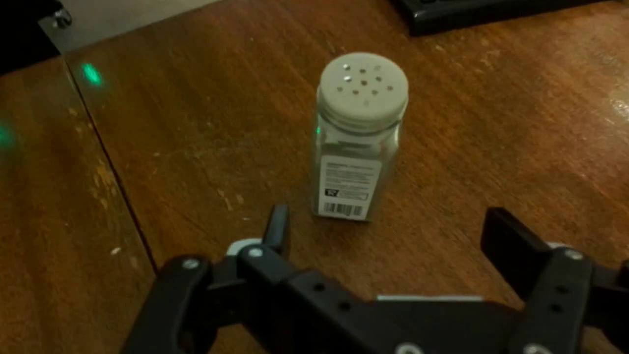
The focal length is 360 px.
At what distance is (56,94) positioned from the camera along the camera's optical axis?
292 millimetres

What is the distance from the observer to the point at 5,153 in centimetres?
26.2

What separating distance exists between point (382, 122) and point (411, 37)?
0.721 feet

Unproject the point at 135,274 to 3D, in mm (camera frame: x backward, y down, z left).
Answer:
(-218, 58, 110)

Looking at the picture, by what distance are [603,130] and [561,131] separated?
0.109 ft

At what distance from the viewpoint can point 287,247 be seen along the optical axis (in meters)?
0.148

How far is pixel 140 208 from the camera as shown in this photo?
24.1 cm

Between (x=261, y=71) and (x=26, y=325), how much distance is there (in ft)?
0.768

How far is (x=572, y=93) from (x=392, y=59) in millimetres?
151

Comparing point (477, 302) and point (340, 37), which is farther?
point (340, 37)

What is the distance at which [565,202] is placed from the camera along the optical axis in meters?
0.248

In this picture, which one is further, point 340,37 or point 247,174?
point 340,37

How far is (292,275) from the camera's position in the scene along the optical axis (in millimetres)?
95

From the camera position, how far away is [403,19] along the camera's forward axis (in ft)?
1.138

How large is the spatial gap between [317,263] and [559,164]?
0.192 meters

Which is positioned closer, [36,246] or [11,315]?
[11,315]

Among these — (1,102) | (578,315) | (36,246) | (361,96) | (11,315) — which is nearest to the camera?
(578,315)

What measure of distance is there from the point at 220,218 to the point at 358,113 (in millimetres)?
130

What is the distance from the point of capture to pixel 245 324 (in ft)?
0.381

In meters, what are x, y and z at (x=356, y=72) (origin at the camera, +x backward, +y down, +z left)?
(-0.163, -0.048, -0.017)

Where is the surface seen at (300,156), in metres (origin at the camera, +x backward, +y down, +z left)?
(-0.264, -0.016, 0.013)

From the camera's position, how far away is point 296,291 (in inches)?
3.49

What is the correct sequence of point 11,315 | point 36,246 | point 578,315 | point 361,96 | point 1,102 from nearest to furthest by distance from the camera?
point 578,315 < point 361,96 < point 11,315 < point 36,246 < point 1,102
